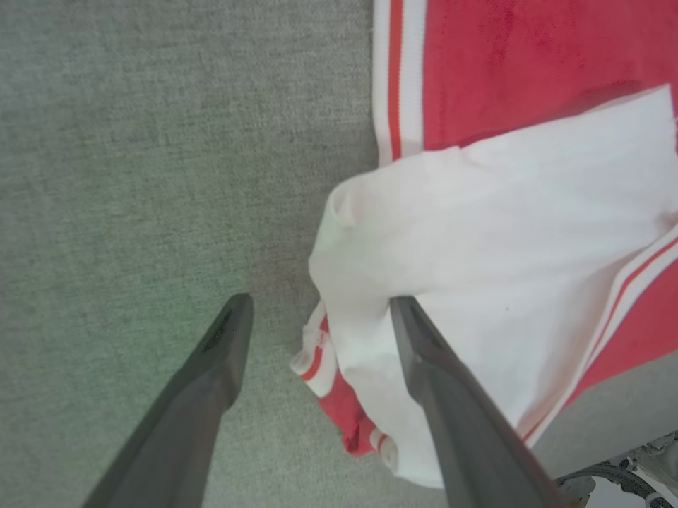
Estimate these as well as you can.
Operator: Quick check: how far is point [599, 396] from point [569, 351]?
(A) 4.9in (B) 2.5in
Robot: B
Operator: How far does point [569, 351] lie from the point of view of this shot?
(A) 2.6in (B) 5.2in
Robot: B
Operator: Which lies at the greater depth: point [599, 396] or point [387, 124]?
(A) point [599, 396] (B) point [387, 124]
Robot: A
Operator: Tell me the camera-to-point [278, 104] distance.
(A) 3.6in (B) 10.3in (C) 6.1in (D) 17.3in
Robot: A
